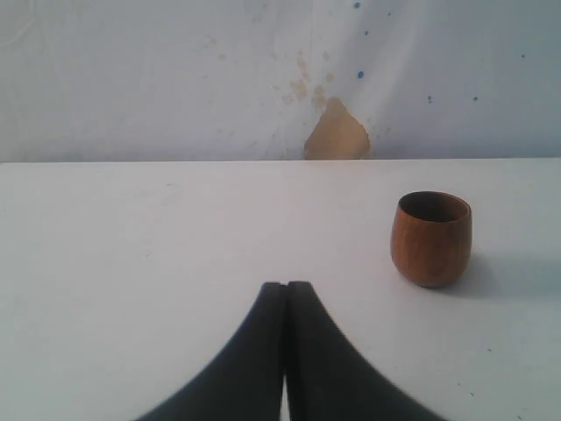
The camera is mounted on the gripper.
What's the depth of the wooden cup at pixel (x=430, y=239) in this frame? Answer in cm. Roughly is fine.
38
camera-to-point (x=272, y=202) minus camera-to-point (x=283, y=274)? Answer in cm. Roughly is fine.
14
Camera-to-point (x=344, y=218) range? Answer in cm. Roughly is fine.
53
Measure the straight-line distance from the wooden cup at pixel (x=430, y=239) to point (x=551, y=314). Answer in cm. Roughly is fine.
12
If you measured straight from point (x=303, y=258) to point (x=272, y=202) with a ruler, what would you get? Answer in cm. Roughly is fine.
13
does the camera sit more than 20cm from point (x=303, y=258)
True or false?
True.
